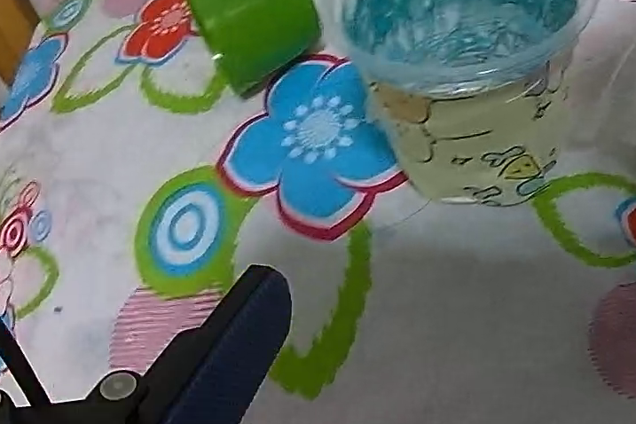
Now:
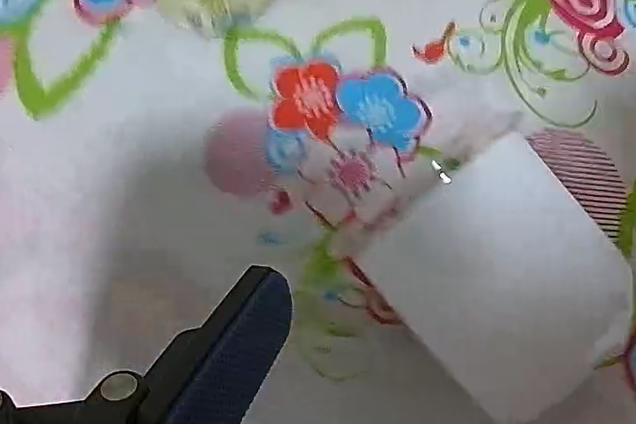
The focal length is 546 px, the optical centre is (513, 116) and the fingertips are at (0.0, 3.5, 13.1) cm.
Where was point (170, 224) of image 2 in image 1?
out of view
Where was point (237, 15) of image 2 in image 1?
[547, 168]
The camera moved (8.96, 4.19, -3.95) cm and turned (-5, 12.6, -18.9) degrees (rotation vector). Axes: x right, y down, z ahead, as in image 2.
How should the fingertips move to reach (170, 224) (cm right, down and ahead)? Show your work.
Same point in image 1: out of view, so can't triangulate
Estimated depth ≈ 16.9 cm
Right of the camera ≈ -12.6 cm
Down from the camera ≈ 4.0 cm
Offset = (right, down, depth) - fingertips = (-12.6, 4.0, 16.9) - (0.0, 3.5, 13.1) = (-12.6, 0.5, 3.8) cm
Between the fingers? no
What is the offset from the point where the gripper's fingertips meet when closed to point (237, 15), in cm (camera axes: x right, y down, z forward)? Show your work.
Same point in image 1: (547, 168)
Lens distortion: too large to triangulate
Estimated depth ≈ 21.5 cm
Right of the camera ≈ -12.1 cm
Down from the camera ≈ -4.4 cm
Offset = (right, down, depth) - fingertips = (-12.1, -4.4, 21.5) - (0.0, 3.5, 13.1) = (-12.1, -7.9, 8.4) cm
Between the fingers? no
